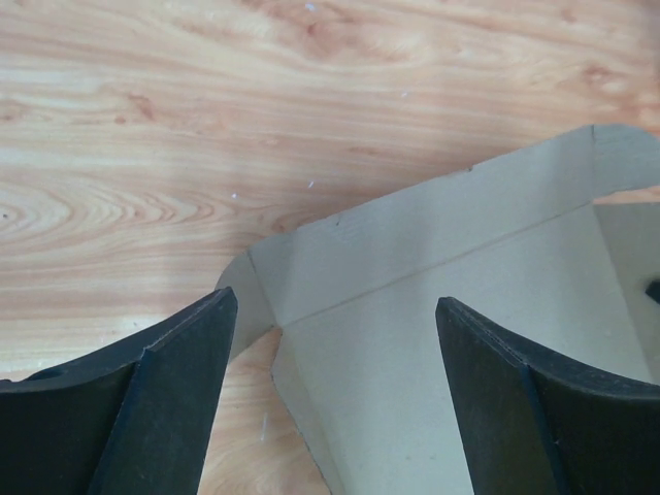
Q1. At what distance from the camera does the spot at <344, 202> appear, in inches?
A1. 13.7 in

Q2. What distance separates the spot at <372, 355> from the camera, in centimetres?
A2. 29.7 cm

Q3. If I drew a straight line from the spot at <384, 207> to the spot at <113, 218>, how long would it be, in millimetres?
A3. 202 mm

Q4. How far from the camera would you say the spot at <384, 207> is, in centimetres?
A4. 27.2 cm

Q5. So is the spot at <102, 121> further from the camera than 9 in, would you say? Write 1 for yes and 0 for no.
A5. 1

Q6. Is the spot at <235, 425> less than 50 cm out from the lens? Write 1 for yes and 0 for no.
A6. 1

